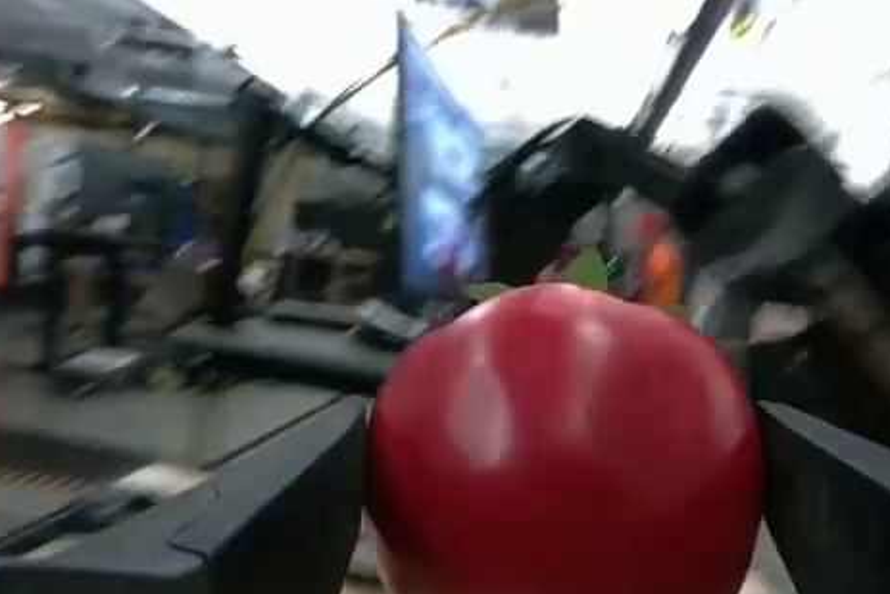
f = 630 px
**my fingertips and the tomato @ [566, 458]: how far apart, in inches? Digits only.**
1.1

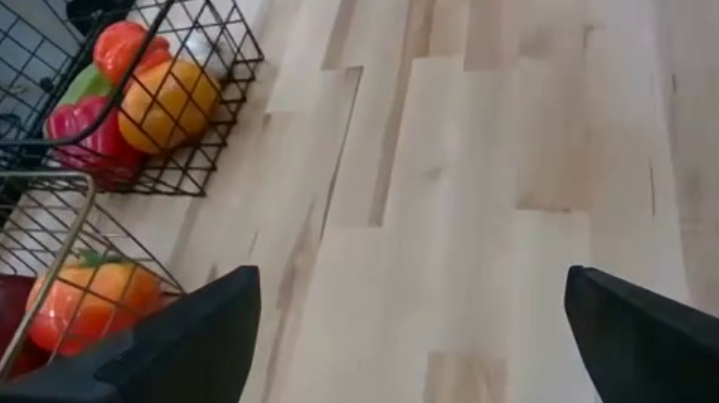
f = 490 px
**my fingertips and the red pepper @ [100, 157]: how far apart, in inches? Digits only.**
15.0

